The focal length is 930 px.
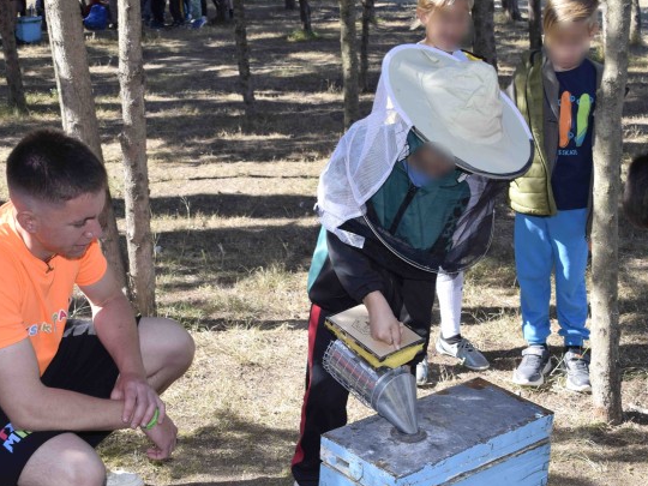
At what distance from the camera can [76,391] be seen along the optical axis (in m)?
3.59

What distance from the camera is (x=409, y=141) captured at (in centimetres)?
304

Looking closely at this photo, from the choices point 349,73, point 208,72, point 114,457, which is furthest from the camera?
point 208,72

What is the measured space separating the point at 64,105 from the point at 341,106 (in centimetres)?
686

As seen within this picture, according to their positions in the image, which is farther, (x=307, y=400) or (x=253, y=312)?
(x=253, y=312)

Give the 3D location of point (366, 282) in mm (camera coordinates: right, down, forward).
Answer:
(150, 139, 3277)

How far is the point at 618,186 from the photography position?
4.20m

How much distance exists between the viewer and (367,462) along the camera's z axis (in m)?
2.98

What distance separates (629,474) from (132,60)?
10.8 feet

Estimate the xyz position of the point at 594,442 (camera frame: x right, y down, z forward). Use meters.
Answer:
(1.24, 0.91, 4.23)

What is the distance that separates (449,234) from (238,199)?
197 inches

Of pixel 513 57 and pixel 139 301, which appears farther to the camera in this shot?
pixel 513 57

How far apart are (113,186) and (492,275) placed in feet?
12.1

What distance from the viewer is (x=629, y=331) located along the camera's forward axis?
5423 millimetres

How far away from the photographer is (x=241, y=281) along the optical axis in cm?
625

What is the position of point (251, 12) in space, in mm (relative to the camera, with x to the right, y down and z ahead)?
(-1736, -5518, 22488)

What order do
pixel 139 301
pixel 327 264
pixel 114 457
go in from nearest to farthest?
pixel 327 264
pixel 114 457
pixel 139 301

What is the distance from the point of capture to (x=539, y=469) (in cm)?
334

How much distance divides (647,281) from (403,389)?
354cm

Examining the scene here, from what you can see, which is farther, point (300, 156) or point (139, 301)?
point (300, 156)

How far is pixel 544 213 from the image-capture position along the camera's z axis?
15.0 ft

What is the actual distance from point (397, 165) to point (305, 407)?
1055mm

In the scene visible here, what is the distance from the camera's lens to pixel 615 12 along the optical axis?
156 inches
